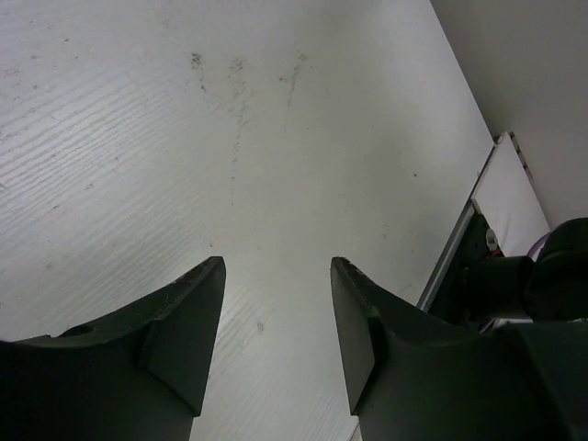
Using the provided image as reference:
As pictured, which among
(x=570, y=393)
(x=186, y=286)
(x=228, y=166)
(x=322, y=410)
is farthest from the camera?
(x=322, y=410)

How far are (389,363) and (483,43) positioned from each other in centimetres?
57.3

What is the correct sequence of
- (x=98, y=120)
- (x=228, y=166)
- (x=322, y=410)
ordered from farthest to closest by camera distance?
(x=322, y=410), (x=228, y=166), (x=98, y=120)

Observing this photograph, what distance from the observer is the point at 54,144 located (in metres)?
0.17

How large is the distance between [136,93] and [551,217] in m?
0.66

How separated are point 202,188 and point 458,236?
317 mm

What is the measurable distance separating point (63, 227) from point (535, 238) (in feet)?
2.06

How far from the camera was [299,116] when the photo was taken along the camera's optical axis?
27.4 centimetres

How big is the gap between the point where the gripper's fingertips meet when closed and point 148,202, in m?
0.09

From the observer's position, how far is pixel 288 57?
275 millimetres

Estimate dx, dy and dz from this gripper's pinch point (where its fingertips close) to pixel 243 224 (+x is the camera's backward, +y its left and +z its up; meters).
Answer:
(-0.078, 0.023, 0.017)

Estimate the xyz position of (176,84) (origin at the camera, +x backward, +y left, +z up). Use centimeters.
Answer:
(-21.2, 6.6, 8.4)

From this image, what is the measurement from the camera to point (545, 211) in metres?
0.59

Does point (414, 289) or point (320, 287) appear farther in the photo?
point (414, 289)

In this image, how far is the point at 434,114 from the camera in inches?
16.36

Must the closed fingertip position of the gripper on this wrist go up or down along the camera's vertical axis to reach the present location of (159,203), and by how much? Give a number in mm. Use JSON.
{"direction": "up", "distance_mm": 29}

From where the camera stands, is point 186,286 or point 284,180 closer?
point 186,286

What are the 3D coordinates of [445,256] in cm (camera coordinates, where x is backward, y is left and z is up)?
(-38.4, -17.0, -3.4)

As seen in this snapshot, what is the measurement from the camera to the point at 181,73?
0.704ft

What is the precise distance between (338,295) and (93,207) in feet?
0.41

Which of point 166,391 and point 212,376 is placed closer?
point 166,391

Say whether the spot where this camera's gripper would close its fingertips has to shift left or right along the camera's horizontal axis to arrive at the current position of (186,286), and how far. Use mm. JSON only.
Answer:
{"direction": "left", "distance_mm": 26}

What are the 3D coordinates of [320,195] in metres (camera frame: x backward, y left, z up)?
(-0.276, -0.025, 0.023)

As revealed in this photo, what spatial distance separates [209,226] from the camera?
213mm

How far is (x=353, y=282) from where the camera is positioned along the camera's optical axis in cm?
10.9

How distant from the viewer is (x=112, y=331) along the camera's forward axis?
0.242ft

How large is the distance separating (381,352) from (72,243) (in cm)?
15.4
